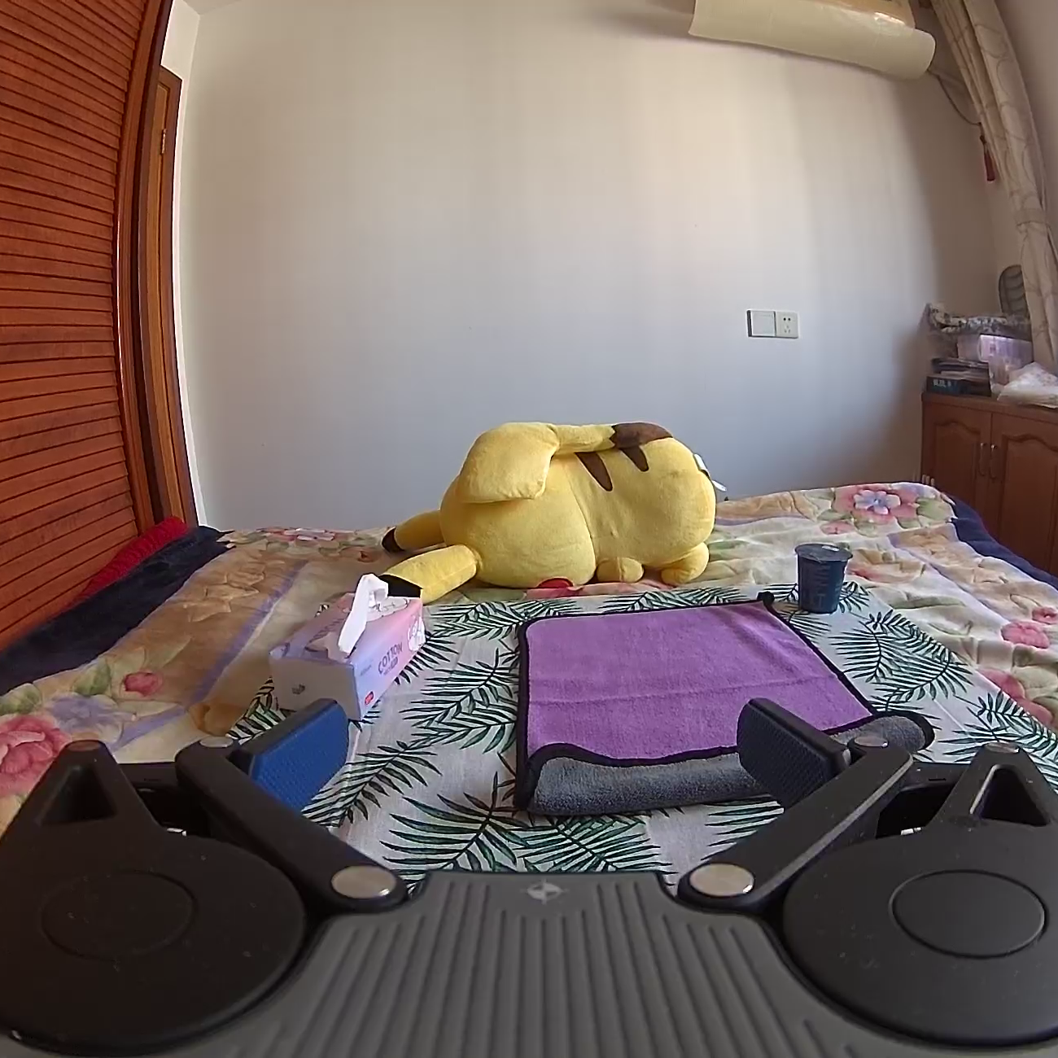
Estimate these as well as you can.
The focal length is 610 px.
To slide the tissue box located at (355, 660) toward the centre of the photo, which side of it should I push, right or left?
left
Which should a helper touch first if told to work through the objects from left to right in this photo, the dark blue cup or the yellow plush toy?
the yellow plush toy
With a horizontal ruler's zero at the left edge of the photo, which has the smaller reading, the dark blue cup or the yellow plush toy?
the yellow plush toy
